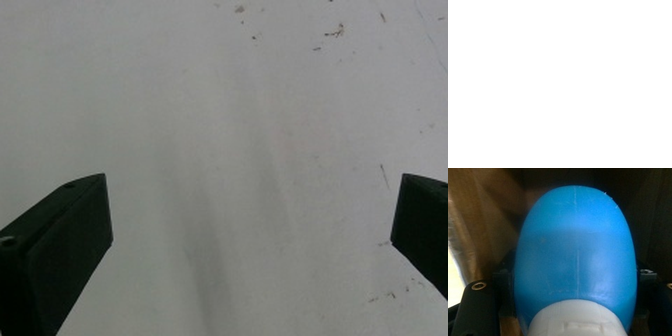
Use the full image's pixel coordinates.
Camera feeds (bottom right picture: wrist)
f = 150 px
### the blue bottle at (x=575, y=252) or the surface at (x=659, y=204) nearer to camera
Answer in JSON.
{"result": "blue bottle at (x=575, y=252)"}

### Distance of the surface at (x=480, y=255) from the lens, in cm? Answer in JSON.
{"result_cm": 7.1}

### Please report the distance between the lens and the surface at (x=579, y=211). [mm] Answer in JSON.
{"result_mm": 70}

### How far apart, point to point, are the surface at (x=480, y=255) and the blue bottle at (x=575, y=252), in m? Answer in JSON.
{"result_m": 0.046}

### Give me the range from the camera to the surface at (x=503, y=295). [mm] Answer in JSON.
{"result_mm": 74}

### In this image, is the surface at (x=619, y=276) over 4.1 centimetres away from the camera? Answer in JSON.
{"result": true}

